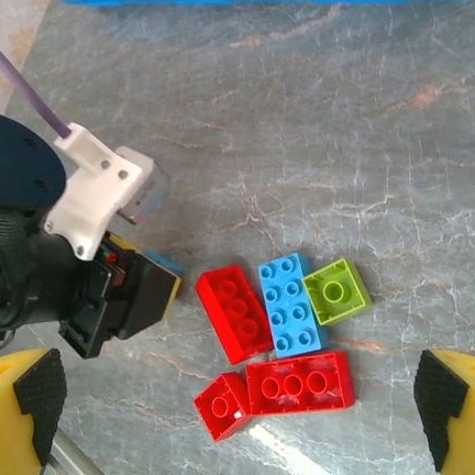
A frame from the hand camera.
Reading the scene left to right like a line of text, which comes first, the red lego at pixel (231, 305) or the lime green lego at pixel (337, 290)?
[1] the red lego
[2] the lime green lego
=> 1
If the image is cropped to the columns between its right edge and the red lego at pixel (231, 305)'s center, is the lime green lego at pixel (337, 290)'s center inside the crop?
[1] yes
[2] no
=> 1
